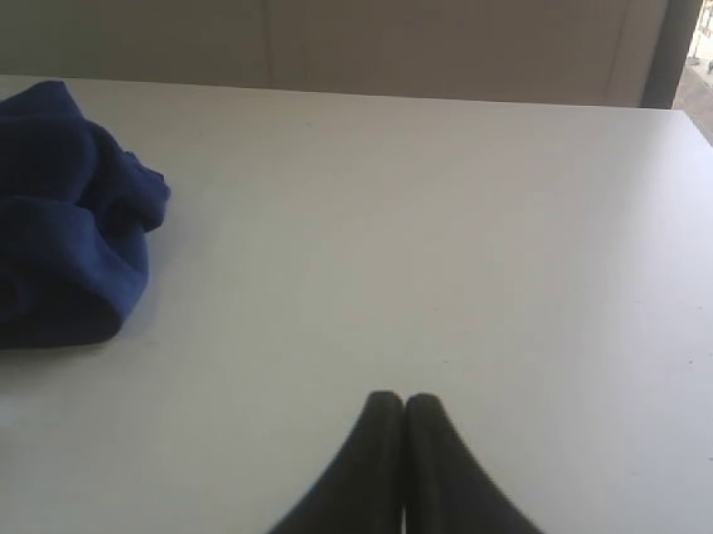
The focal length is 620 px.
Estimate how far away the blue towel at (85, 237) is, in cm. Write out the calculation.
Actual size ≈ 12.5 cm
Edge pixels: (85, 119), (85, 343)
Size in pixels = 343 - 119 = 224 px
Depth = focal length * actual size / size in pixels = 620 * 12.5 / 224 = 34.6 cm
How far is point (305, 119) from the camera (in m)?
0.642
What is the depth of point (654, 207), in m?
0.508
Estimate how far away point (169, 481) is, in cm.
28.1
